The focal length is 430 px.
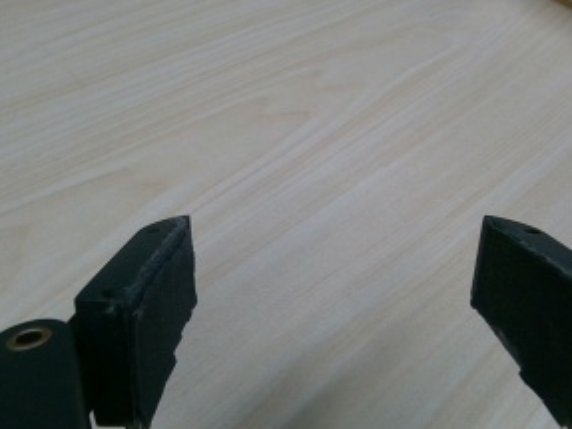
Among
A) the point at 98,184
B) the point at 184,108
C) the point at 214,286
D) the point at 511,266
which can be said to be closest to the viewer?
the point at 511,266

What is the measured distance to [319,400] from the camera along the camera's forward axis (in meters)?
0.138

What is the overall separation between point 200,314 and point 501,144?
16.6cm

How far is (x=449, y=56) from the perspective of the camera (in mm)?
255

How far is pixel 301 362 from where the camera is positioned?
14.5 cm

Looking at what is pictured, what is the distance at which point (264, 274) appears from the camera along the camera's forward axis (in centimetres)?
16.4

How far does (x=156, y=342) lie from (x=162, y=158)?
0.133 m

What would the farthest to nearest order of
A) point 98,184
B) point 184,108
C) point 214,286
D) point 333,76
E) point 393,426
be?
point 333,76 → point 184,108 → point 98,184 → point 214,286 → point 393,426

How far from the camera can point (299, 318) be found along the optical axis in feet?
0.506

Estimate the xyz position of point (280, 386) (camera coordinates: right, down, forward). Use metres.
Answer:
(-0.002, 0.056, 0.140)

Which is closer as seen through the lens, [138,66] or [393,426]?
[393,426]

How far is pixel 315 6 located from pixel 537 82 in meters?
0.143

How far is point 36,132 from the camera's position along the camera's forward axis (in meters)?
0.201

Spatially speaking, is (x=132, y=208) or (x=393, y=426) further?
(x=132, y=208)

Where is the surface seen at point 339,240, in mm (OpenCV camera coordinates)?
(22, 11, 175)

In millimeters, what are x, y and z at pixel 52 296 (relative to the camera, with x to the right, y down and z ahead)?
(-83, 29, 155)

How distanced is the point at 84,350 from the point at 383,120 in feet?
0.606

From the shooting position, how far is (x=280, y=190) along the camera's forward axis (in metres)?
0.188

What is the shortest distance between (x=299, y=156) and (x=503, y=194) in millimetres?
94

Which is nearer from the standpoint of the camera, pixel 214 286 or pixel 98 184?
pixel 214 286

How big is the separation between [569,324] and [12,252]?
177mm

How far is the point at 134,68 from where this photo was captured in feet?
0.762

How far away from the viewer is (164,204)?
18.1 centimetres
